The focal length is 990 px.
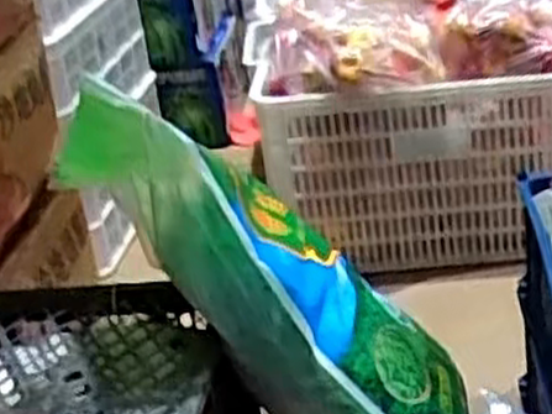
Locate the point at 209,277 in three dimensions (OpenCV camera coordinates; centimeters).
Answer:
(-7.0, 7.5, 107.0)

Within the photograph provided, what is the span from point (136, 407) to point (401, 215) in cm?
84.0

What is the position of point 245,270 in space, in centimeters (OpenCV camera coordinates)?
(-3.2, 6.8, 107.2)

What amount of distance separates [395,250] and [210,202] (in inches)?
32.64

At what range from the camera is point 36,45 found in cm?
157.9

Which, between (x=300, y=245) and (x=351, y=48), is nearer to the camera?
(x=300, y=245)

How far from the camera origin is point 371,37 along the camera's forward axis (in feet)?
5.471

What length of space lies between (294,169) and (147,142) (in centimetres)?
72.3

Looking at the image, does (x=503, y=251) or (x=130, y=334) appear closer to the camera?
(x=130, y=334)

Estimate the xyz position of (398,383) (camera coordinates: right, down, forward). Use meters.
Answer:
(0.141, 0.204, 1.128)

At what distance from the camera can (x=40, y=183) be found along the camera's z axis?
1561 millimetres

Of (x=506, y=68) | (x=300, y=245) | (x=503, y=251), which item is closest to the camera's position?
(x=300, y=245)

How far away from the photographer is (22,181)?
1522 millimetres

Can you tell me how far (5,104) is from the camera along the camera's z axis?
1428 millimetres

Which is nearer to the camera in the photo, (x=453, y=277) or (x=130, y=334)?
(x=130, y=334)

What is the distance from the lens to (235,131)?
100.93 inches

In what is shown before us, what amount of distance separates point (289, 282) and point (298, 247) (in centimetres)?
5.3

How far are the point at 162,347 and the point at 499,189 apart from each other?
80.9 centimetres

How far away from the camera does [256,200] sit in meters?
1.137

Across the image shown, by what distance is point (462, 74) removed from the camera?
5.410 feet

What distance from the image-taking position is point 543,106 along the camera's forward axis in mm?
1685

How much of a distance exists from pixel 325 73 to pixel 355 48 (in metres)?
0.065

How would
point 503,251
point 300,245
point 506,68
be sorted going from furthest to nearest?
point 503,251 → point 506,68 → point 300,245
